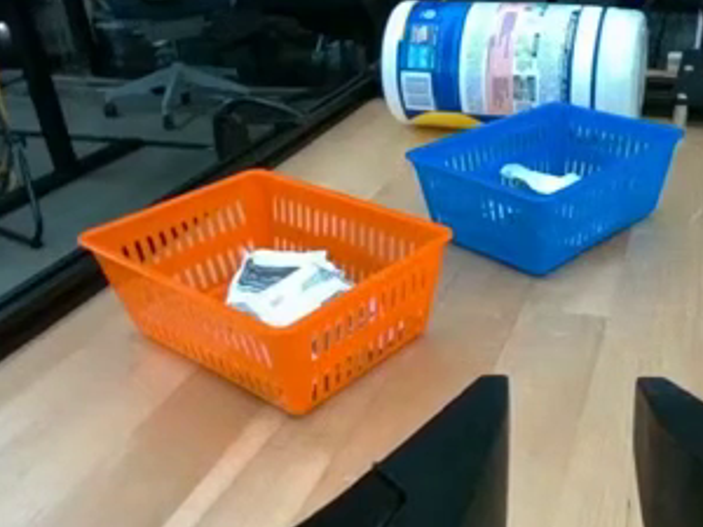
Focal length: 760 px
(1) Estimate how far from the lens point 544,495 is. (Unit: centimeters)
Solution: 28.1 cm.
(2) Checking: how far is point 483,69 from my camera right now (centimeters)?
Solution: 61.3 cm.
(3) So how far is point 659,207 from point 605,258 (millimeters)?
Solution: 92 mm.
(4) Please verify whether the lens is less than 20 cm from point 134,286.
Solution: No.
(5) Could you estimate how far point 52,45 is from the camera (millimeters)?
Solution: 3964 mm.
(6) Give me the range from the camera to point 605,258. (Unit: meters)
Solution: 0.445 m.
